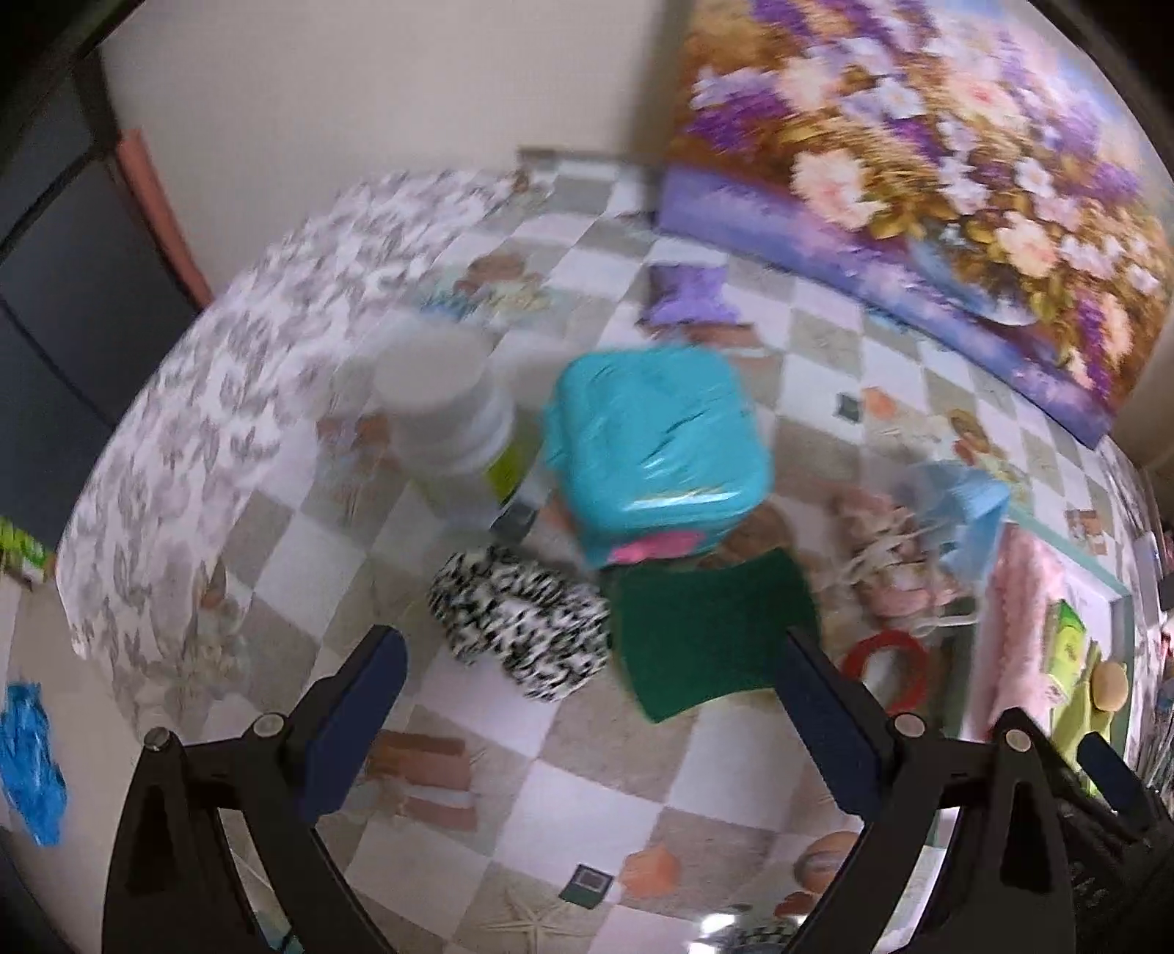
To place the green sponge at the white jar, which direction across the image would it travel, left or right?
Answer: Left.
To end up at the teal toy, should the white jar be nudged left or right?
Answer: Right.
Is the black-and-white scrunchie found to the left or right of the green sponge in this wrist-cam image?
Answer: Left.
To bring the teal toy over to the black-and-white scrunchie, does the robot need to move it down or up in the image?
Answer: Down.
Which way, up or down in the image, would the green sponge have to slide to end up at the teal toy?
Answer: Up.
